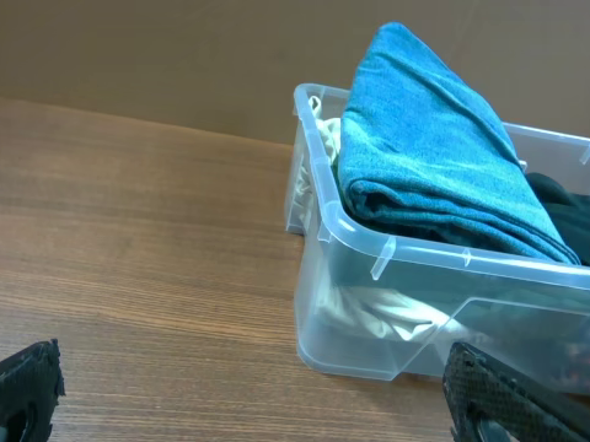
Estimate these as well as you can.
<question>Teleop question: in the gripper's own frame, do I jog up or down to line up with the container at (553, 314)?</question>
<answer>down</answer>
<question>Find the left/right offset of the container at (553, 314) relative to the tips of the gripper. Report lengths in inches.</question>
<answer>right by 7.3</answer>
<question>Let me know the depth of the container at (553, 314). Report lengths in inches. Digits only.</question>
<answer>9.6</answer>
